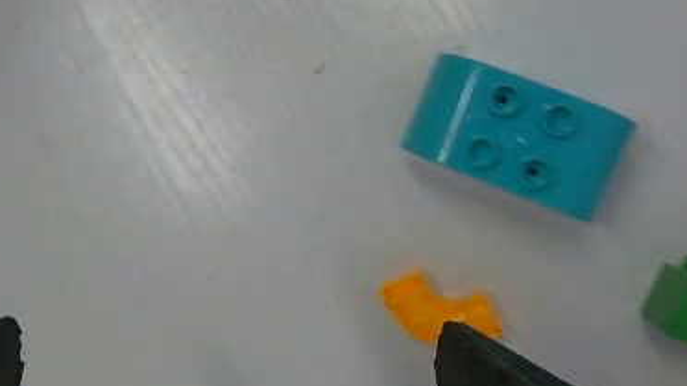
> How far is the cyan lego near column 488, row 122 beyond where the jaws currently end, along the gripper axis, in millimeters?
81 millimeters.
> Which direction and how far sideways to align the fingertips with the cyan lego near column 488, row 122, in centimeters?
7.3 centimeters right.
